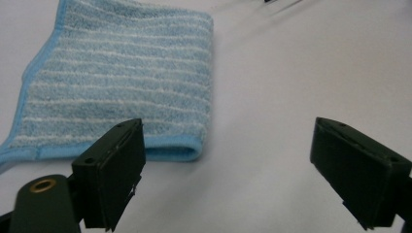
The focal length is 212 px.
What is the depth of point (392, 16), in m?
0.280
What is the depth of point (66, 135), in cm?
14.9
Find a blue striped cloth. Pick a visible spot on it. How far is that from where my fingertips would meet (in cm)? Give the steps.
Where the fingertips would meet: at (224, 130), depth ≈ 11.4 cm
Blue striped cloth: at (121, 83), depth ≈ 16.6 cm
Ahead = object depth - fingertip depth = 16.6 - 11.4 = 5.2 cm
Right of the fingertips ≈ -7.7 cm
Down from the fingertips ≈ -3.4 cm
Straight-line distance = √(ahead² + right² + down²) = √(5.2² + (-7.7)² + (-3.4)²) = 9.9 cm
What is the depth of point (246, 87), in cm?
20.1
